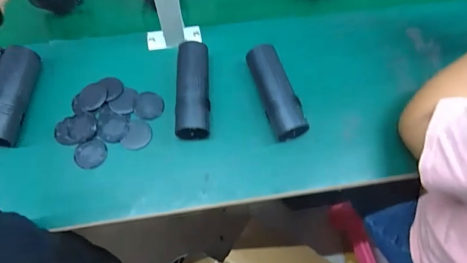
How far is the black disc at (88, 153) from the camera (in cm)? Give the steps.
Opposite edges: (73, 153), (107, 153)
Real span ~ 5.4 cm
Span in pixels = 107 - 73 = 34 px
Focal length ~ 340 px
Depth = focal length * real span / span in pixels = 340 * 5.4 / 34 = 54.0 cm
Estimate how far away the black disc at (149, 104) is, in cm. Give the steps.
Opposite edges: (134, 105), (164, 105)
Real span ~ 5.2 cm
Span in pixels = 164 - 134 = 30 px
Depth = focal length * real span / span in pixels = 340 * 5.2 / 30 = 58.9 cm
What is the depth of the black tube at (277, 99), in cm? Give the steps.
Opposite edges: (259, 44), (295, 137)
Real span ~ 16.8 cm
Span in pixels = sqrt((295 - 259)**2 + (137 - 44)**2) = 100 px
Depth = focal length * real span / span in pixels = 340 * 16.8 / 100 = 57.1 cm
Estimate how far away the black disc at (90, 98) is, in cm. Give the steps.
Opposite edges: (77, 96), (106, 96)
Real span ~ 4.9 cm
Span in pixels = 106 - 77 = 29 px
Depth = focal length * real span / span in pixels = 340 * 4.9 / 29 = 57.4 cm
